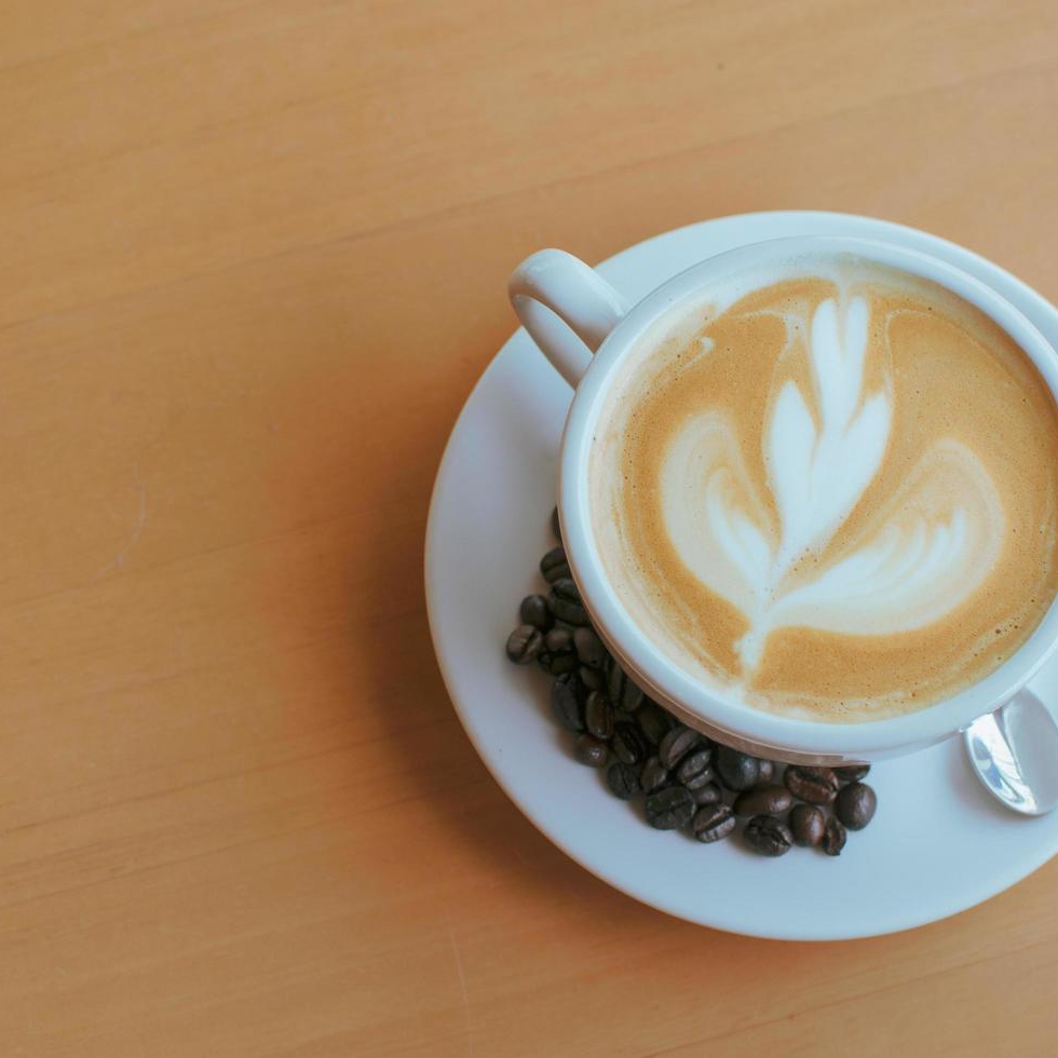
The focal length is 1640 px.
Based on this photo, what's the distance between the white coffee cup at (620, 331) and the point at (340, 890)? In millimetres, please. Approximately 146mm.
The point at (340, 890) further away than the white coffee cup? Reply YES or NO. YES.
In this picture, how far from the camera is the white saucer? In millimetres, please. Approximately 341mm.
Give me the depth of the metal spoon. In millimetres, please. Approximately 336mm.
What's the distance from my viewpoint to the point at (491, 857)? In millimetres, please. Approximately 373mm.
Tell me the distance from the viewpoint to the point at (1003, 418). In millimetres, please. Approximately 313mm.
